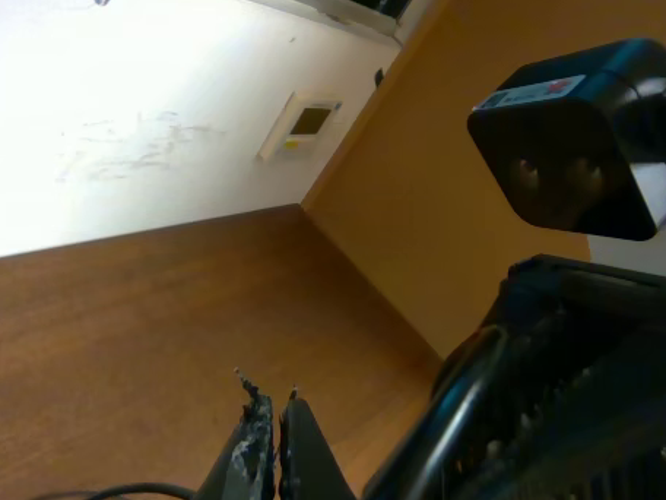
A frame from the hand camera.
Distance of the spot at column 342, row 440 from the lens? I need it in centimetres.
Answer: Approximately 63.3 centimetres
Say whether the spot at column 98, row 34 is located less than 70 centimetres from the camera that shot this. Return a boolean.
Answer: True
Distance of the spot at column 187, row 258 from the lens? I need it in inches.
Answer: Approximately 28.0 inches
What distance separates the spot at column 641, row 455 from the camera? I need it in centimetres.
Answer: Approximately 10.2 centimetres
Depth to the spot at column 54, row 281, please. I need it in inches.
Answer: Approximately 21.6 inches
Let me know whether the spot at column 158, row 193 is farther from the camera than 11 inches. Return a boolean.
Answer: True
